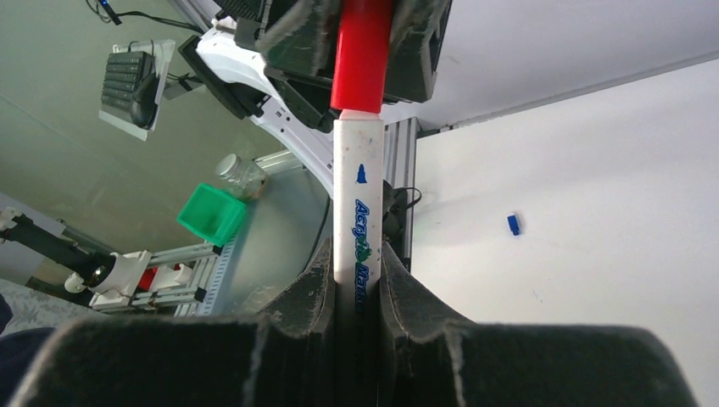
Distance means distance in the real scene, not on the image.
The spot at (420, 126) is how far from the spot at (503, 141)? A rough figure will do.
Roughly 23 cm.

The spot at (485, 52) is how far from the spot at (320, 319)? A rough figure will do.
Roughly 75 cm.

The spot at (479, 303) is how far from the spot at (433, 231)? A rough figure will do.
Roughly 16 cm.

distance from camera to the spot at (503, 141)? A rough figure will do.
That's 70 cm.

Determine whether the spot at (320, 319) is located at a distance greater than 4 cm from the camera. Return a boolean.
True

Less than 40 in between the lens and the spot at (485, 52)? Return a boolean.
True

